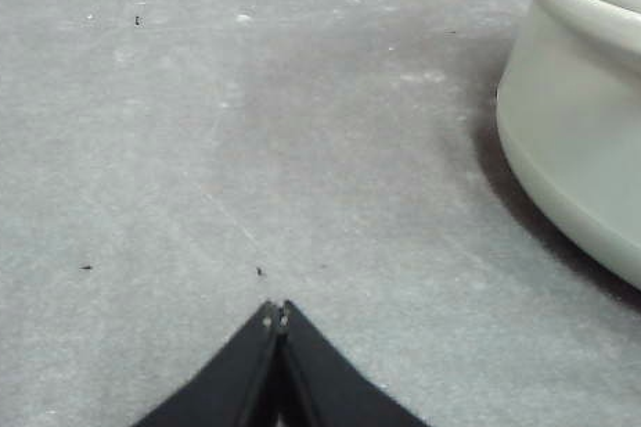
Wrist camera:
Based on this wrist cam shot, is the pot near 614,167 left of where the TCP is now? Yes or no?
no
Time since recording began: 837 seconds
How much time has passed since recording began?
837 seconds have passed since recording began.
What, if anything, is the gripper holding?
Nothing
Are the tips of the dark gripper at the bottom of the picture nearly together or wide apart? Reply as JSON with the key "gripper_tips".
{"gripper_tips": "nearly together"}
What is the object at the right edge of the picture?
A pale, rounded pot or bowl
